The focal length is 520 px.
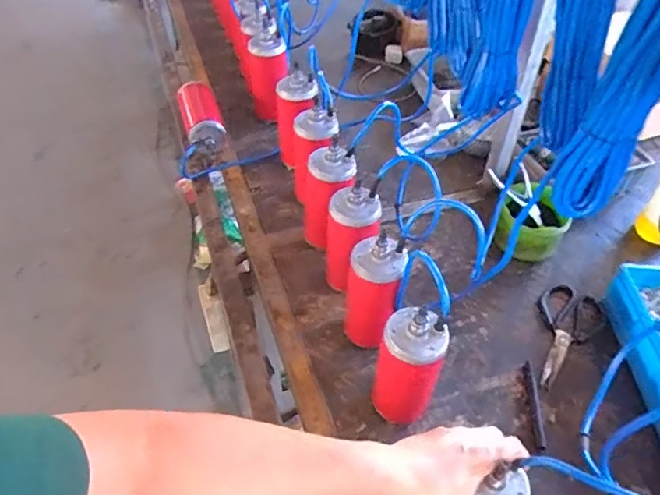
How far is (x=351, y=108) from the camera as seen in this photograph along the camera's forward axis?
1.026 meters

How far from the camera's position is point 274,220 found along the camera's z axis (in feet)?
3.135

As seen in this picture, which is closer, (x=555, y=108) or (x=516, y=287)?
(x=555, y=108)

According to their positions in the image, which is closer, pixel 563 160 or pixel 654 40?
pixel 654 40

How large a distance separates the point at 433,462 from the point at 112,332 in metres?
1.712

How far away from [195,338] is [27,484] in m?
1.740

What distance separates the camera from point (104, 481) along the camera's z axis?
346 mm

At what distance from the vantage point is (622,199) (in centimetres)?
99.9

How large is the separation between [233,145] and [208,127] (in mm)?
58

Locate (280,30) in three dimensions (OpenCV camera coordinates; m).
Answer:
(-0.096, -0.424, 1.030)

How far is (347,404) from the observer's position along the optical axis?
2.330ft

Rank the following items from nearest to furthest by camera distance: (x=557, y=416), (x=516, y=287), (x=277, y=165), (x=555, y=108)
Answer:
(x=555, y=108) → (x=557, y=416) → (x=516, y=287) → (x=277, y=165)

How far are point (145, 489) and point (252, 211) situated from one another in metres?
0.624

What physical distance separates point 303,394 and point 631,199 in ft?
2.450

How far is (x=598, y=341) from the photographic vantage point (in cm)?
78.0

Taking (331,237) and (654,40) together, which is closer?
(654,40)

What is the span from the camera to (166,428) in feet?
1.219

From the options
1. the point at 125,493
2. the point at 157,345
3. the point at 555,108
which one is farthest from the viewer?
the point at 157,345

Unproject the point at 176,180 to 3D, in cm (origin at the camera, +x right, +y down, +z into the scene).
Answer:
(-59.0, -25.7, 202.2)

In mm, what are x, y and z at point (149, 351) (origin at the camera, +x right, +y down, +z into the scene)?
(-686, 395, 1980)

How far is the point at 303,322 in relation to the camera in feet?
2.630

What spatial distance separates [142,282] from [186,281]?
15.6 cm

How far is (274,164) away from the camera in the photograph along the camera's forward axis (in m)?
1.028
